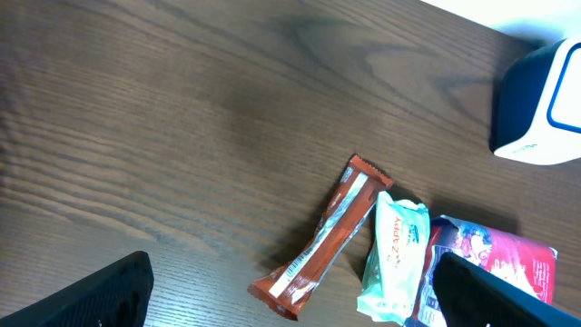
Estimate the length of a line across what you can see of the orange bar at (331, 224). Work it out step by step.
Real span ≈ 17.3 cm
Edge pixels: (270, 307), (375, 167)
Span in pixels = √((375 − 270)² + (307 − 167)²) = 175 px
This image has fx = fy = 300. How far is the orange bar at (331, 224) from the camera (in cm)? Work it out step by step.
Depth = focal length × real span ÷ span in pixels = 300 × 17.3 ÷ 175 = 29.7 cm
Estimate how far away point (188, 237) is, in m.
0.280
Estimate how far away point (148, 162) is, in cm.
28.3
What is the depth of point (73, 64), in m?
0.282
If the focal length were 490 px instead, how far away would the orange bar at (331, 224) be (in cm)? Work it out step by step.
Depth = focal length × real span ÷ span in pixels = 490 × 17.3 ÷ 175 = 48.4 cm
